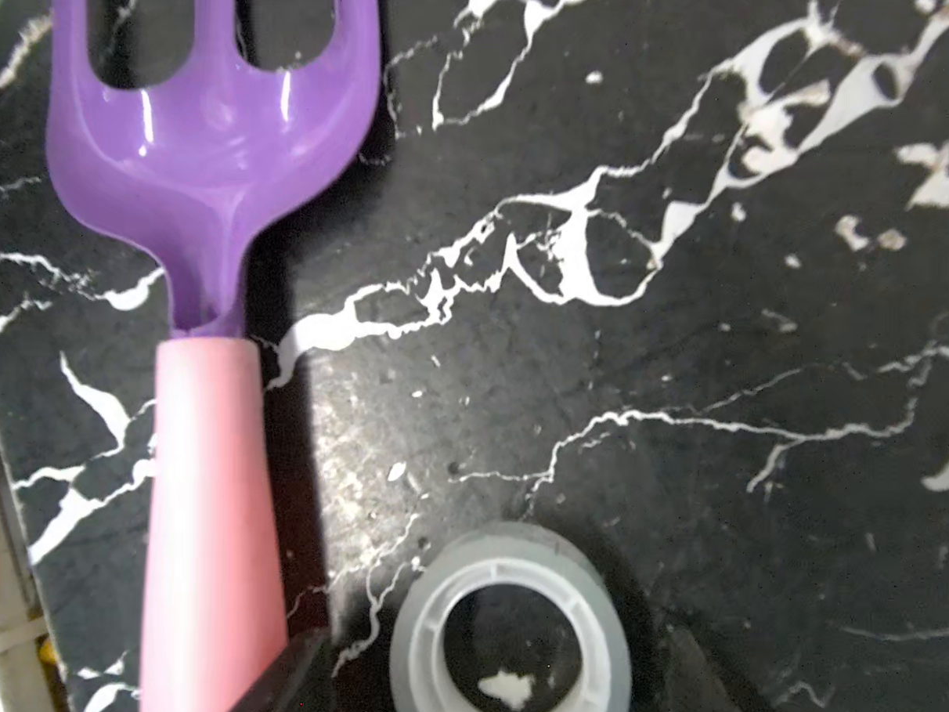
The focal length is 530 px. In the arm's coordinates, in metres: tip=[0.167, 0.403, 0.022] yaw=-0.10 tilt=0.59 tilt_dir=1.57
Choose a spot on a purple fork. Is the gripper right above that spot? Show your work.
Purple fork: at (212, 125)
Where the gripper would land: (507, 647)
Error right in the picture ≈ -0.059 m
Error up in the picture ≈ 0.093 m
Picture right, in the arm's axes = (cos(yaw), sin(yaw)) = (cos(-0.10), sin(-0.10)) = (0.995, -0.100)
Picture up, in the arm's axes = (-sin(yaw), cos(yaw)) = (0.100, 0.995)
Move = error right · picture right + error up · picture up = -0.059 · (0.995, -0.100) + 0.093 · (0.100, 0.995) = (-0.049, 0.098) m
New position = tip + move = (0.167, 0.403) + (-0.049, 0.098) = (0.118, 0.501) m
Length of the move = √((-0.049)² + 0.098²) = 0.110 m
Lined up (within 0.02 m)? 0.110 ≥ 0.02, so no
